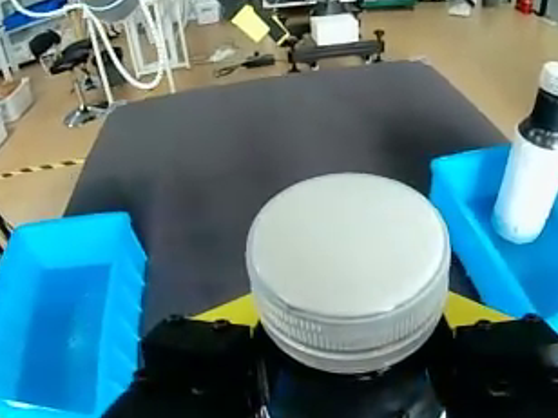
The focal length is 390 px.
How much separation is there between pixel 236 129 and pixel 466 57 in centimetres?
256.4

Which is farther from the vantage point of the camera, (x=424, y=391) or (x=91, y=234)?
(x=91, y=234)

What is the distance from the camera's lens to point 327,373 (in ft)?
0.265

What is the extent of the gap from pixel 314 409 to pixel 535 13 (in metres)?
4.704

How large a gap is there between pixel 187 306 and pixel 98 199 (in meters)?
0.246

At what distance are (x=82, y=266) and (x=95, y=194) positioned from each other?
0.479ft

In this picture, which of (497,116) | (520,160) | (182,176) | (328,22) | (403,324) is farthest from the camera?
(328,22)

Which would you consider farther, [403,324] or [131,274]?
[131,274]

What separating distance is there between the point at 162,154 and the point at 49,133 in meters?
2.287

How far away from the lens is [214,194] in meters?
0.505

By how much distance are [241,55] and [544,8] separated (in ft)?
10.867

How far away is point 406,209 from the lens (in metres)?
0.079

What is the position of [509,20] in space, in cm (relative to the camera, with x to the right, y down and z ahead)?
(226.9, -188.8, 300.0)

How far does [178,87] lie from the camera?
2.555m

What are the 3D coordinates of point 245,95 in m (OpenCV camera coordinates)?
(-0.067, -0.210, 0.696)

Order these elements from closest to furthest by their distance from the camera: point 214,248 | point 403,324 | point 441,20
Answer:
point 403,324 → point 214,248 → point 441,20

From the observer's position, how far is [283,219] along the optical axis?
0.083 metres

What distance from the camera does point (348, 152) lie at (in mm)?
536

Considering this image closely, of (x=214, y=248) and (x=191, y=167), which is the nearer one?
(x=214, y=248)

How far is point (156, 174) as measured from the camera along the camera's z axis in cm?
55.0

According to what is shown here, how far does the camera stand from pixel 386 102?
62.4 centimetres

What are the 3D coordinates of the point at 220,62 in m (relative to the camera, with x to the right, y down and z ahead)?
(-0.489, -1.100, 2.787)

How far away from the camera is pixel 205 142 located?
597 millimetres
